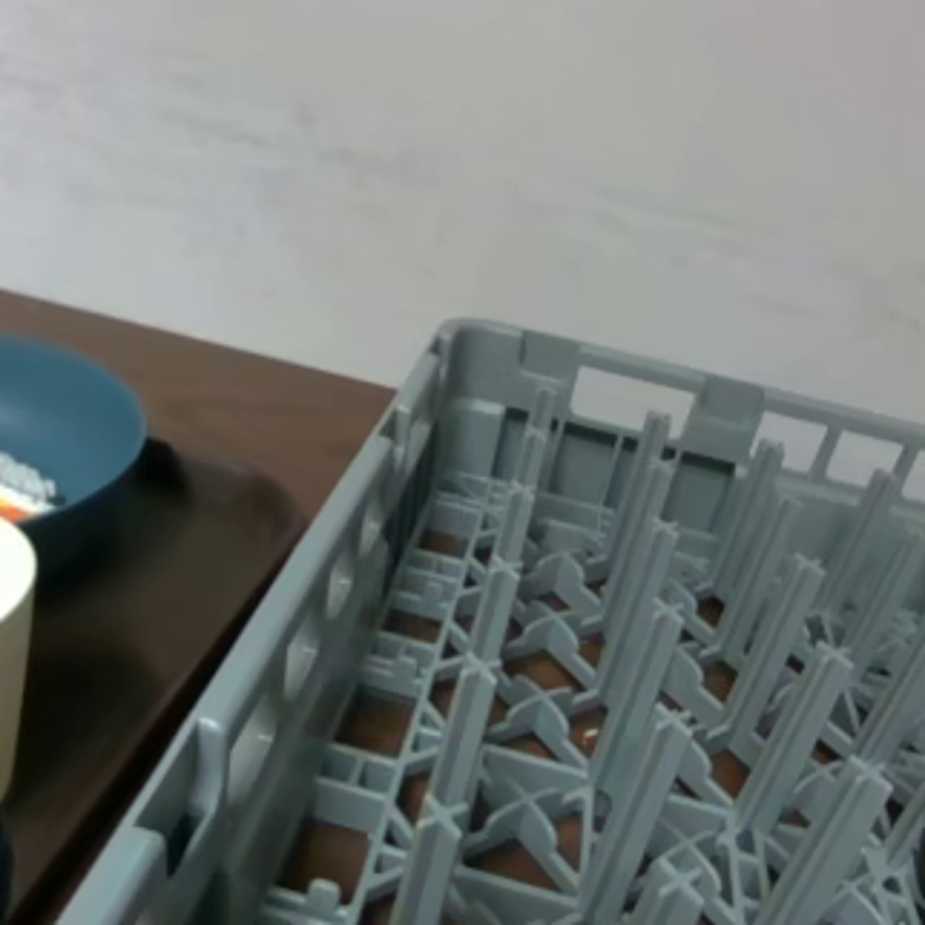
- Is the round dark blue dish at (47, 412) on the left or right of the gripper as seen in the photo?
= left
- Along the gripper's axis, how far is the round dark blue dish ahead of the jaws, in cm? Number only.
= 36.6
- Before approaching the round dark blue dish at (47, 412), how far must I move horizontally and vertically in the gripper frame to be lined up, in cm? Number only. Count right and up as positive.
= [-20.2, -7.5]
